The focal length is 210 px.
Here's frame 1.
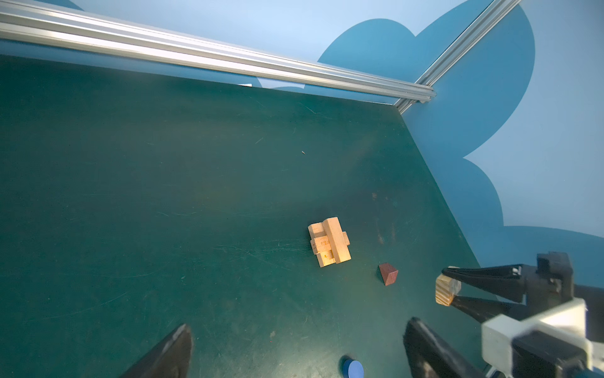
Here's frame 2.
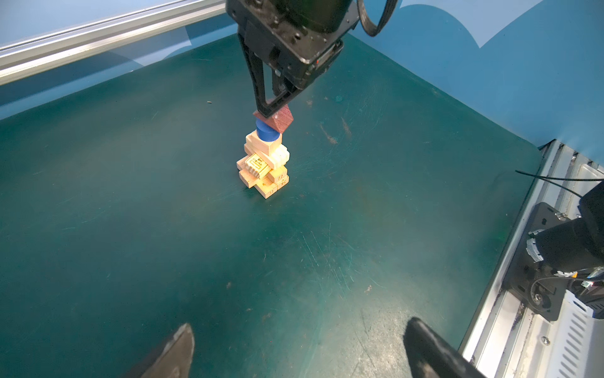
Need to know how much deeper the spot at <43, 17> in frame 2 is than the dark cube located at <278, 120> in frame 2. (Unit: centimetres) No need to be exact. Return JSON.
{"answer_cm": 10}
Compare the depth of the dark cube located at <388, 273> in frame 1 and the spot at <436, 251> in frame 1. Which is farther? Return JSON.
{"answer": "spot at <436, 251> in frame 1"}
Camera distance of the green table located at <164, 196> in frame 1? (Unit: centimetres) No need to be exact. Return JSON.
{"answer_cm": 31}
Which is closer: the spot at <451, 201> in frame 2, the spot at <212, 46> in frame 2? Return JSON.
{"answer": "spot at <451, 201> in frame 2"}
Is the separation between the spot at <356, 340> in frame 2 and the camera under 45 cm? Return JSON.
{"answer": true}
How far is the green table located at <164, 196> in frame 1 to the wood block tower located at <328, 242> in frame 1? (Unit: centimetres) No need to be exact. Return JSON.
{"answer_cm": 27}
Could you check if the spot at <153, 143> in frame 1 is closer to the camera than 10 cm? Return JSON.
{"answer": false}
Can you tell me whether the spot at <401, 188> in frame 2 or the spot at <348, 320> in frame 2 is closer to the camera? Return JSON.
{"answer": "spot at <348, 320> in frame 2"}
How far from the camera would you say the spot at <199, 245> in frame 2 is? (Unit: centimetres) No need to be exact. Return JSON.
{"answer_cm": 29}
